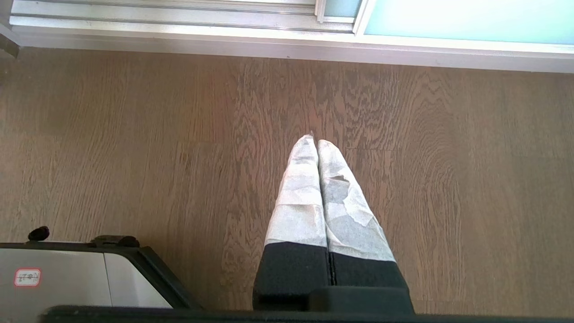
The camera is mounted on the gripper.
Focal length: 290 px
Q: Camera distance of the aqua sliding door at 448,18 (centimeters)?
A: 55.9 centimeters
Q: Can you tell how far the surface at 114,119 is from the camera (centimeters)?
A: 66.6 centimeters
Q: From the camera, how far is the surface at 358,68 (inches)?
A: 27.3 inches
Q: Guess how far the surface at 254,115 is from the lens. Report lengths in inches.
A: 26.5 inches
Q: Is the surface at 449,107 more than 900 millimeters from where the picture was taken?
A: nope
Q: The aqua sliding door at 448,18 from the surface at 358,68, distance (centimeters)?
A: 20.4 centimeters
